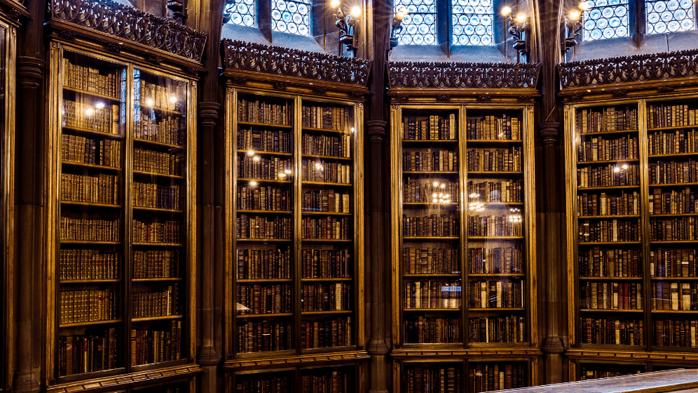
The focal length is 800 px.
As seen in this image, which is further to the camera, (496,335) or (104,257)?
(496,335)

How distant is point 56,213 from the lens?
18.3 ft

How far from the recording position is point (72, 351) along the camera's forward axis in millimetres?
5755

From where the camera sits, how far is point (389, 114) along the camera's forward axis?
781cm

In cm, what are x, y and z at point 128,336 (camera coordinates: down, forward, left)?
(107, 611, 169)

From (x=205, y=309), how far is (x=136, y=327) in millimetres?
656

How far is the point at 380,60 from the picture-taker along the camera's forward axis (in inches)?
305

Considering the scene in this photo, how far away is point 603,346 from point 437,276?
1722 mm

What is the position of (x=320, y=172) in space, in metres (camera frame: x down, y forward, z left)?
(-0.23, 7.51, 0.27)

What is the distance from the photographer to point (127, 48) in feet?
20.0

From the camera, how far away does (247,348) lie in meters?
7.05

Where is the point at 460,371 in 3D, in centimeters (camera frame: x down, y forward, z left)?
(169, 784, -108)

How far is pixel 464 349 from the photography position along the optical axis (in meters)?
7.77

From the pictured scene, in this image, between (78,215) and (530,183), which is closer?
(78,215)

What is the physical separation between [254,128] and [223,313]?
1.66 m

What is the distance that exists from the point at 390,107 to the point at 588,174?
2.06 m

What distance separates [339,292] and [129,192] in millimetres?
2357

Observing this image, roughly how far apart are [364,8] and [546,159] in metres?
2.32

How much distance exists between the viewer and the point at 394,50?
27.6 ft

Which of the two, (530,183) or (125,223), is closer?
(125,223)

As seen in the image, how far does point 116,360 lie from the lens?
6068 millimetres
